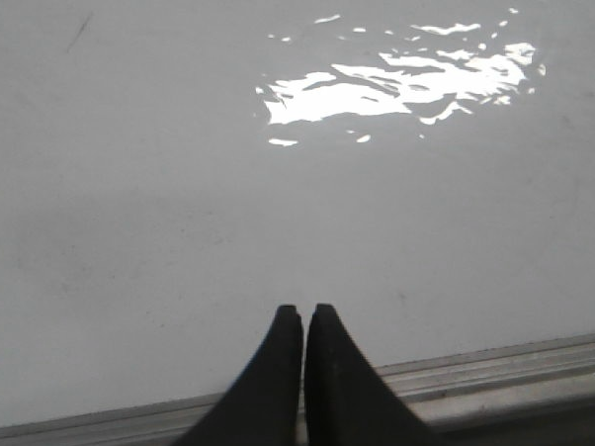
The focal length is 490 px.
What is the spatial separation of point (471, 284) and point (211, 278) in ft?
0.293

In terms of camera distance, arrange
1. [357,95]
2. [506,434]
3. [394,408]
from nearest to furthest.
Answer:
[394,408], [506,434], [357,95]

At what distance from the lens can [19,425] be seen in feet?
0.503

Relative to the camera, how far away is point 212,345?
16.3 centimetres

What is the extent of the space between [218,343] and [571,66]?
164 mm

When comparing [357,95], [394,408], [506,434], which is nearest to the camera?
[394,408]

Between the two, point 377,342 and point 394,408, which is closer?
point 394,408

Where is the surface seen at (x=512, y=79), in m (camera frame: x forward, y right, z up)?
(0.184, 0.082, 0.055)

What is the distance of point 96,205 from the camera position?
0.167 meters

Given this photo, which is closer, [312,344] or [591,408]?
[312,344]

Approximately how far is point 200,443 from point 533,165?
0.515ft

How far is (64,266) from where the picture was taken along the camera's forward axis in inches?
6.43

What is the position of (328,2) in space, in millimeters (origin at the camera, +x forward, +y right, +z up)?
(184, 12, 84)

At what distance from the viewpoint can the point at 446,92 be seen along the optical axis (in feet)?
0.589

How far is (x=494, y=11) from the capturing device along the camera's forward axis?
186mm

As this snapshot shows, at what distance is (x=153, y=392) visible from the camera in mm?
157

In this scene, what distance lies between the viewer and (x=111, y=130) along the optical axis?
0.564 ft

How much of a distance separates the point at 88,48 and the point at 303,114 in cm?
8.2

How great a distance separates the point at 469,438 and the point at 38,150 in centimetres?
16.9

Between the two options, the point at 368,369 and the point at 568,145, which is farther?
the point at 568,145

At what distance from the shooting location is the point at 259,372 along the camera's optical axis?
84 millimetres

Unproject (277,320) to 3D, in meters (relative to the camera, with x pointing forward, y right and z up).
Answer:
(0.103, -0.004, -0.020)

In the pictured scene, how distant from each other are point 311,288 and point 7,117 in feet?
0.398
